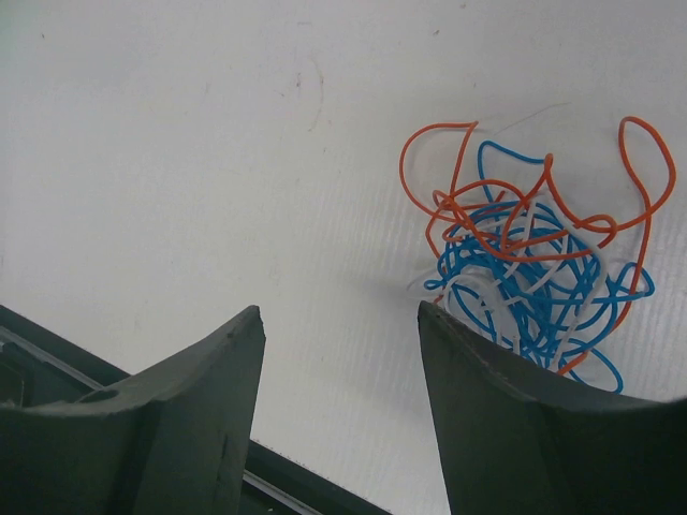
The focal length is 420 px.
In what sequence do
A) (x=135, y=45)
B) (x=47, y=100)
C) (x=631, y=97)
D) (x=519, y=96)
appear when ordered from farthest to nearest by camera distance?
(x=47, y=100) > (x=135, y=45) > (x=519, y=96) > (x=631, y=97)

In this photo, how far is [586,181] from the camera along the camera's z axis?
0.183m

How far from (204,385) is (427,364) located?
7.7 centimetres

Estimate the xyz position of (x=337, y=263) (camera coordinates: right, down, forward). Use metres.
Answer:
(-0.004, 0.000, 0.244)

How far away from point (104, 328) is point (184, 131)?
18.1 cm

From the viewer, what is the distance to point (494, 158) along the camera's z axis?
7.94 inches

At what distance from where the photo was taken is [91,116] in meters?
0.354

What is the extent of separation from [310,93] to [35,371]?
379mm

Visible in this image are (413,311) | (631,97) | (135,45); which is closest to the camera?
(631,97)

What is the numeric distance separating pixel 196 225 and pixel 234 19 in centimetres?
14.1

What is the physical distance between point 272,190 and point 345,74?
0.082 metres

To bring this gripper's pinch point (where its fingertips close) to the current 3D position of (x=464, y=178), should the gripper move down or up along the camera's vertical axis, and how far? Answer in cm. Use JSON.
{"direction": "up", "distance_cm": 6.0}

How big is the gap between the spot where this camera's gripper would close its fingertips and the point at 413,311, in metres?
0.083

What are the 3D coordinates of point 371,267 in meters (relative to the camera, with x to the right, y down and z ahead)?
(0.015, 0.002, 0.234)

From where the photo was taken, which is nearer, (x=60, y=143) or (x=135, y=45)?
(x=135, y=45)

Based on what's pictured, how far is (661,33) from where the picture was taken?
0.557ft

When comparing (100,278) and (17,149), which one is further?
(17,149)

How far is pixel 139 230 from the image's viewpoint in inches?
12.90

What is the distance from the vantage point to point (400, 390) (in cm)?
22.7

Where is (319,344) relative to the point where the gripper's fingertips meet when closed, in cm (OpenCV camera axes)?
(-1.4, 3.1, 10.2)

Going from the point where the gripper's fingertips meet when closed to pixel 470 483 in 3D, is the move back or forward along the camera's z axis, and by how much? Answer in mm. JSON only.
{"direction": "back", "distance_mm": 58}

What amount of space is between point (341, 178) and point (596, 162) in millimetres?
127

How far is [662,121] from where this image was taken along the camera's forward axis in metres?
0.170

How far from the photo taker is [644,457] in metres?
0.043

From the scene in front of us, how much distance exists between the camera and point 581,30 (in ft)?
0.600

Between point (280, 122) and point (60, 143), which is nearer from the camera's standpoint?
point (280, 122)

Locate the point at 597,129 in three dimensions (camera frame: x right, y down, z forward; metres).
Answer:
(0.110, -0.058, 0.181)
